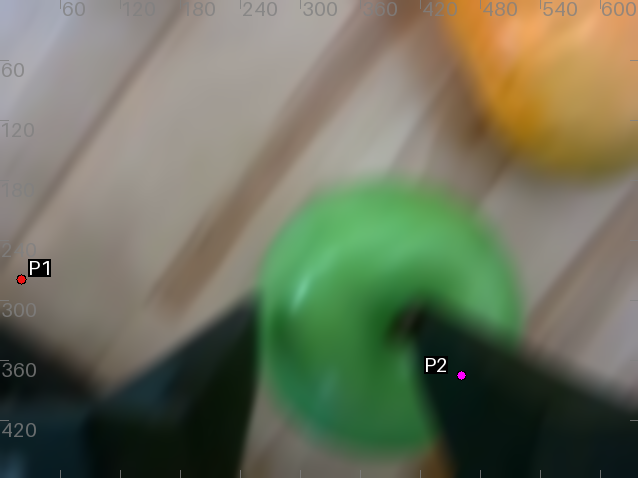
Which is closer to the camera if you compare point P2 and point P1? point P2
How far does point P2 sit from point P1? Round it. 17 cm
